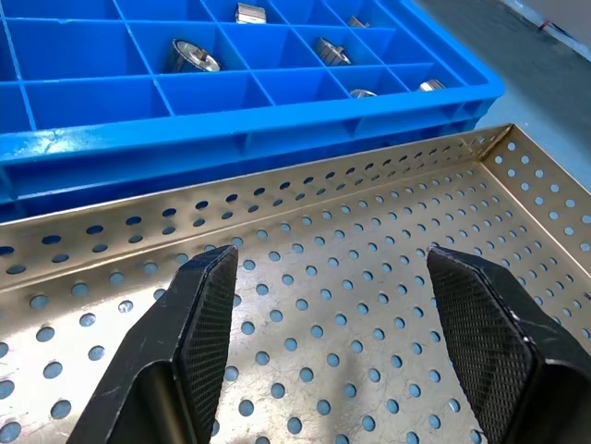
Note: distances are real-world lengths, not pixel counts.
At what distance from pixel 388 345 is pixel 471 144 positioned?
0.575 feet

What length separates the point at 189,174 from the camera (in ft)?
0.532

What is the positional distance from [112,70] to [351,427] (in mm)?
227

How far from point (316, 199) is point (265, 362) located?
0.319 feet

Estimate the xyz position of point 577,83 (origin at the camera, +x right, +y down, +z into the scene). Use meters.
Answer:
(0.382, -0.190, 0.482)

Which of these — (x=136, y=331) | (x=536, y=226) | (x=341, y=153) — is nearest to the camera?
(x=136, y=331)

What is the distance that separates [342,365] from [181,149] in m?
0.117

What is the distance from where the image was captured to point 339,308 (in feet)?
0.591

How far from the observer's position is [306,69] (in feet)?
0.755

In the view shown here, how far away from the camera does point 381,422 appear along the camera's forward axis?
155 millimetres

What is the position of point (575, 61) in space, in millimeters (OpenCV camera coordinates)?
(422, -244, 536)

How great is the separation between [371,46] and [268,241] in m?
0.217

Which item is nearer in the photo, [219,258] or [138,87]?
[219,258]

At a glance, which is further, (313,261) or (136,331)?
(313,261)

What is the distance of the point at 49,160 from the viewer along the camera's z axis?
0.117 metres

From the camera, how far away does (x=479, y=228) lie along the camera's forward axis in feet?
0.822

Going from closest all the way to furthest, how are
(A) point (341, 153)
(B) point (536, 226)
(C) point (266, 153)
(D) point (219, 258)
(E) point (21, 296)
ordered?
(D) point (219, 258)
(E) point (21, 296)
(C) point (266, 153)
(A) point (341, 153)
(B) point (536, 226)

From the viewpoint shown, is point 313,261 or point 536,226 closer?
point 313,261

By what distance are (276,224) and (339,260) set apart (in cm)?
3.9

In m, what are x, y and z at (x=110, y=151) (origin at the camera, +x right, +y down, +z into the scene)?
(-0.064, -0.026, 0.126)

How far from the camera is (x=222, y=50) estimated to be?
230 mm

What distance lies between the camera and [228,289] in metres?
0.094

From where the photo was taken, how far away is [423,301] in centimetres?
19.9
